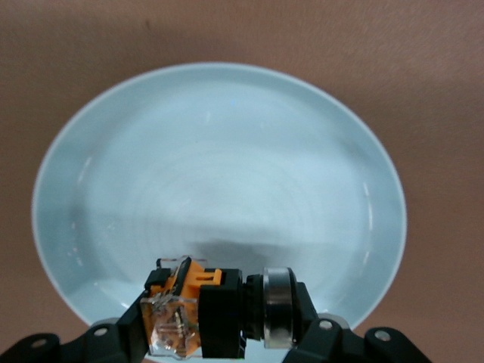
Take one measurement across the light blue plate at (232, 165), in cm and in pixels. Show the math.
Real size ≈ 17.3 cm
Edge pixels: (34, 191), (403, 196)
Apparent size = √((403 − 34)² + (196 − 191)²) = 369 px
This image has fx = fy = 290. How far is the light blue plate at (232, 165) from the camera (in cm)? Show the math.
Distance from the camera = focal length × real size ÷ apparent size = 290 × 17.3 ÷ 369 = 13.6 cm
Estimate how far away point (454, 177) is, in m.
0.152
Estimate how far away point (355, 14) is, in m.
0.121
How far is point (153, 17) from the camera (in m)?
0.121
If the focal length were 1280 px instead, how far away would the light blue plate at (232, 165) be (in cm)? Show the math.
Distance from the camera = focal length × real size ÷ apparent size = 1280 × 17.3 ÷ 369 = 60.0 cm
